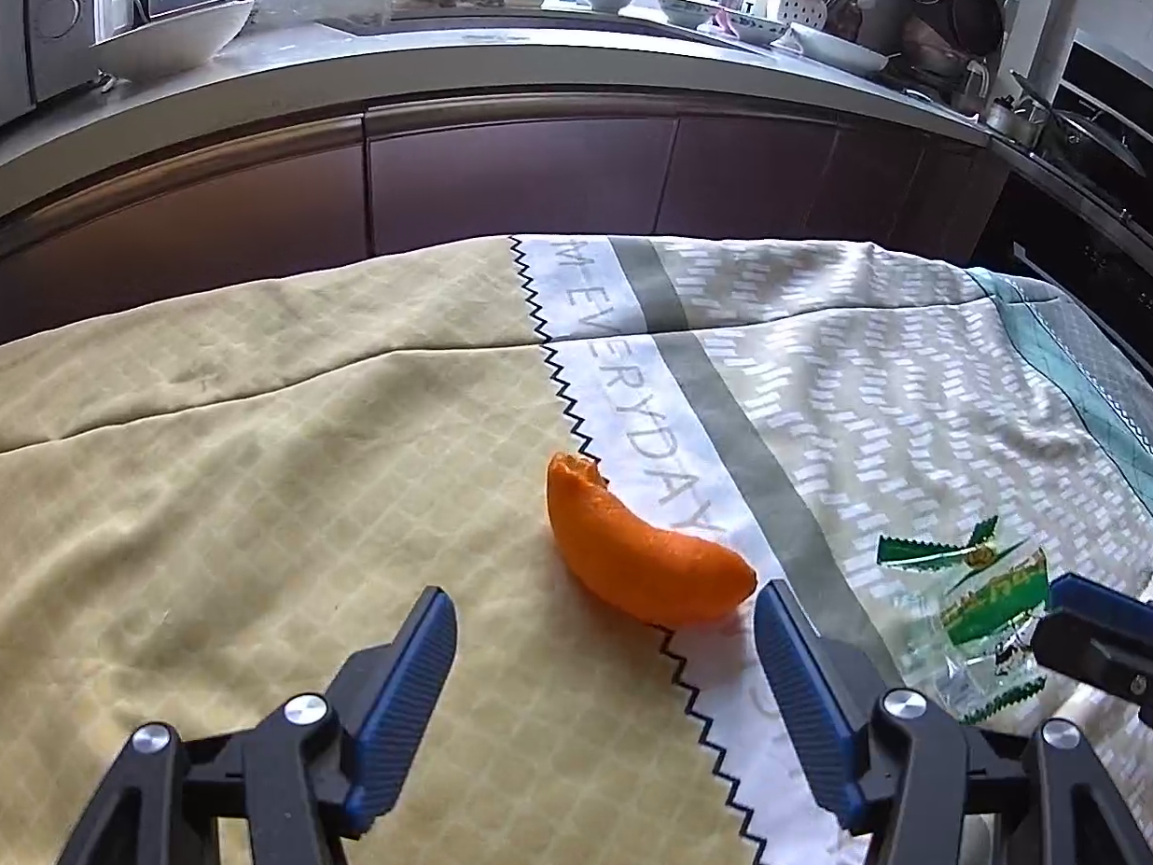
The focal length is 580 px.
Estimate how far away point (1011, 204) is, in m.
1.03
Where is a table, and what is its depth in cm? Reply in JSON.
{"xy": [181, 452], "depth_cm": 17.1}
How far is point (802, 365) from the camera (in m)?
0.26
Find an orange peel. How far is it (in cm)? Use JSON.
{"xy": [643, 559], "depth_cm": 15.3}
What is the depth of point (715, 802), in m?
0.13
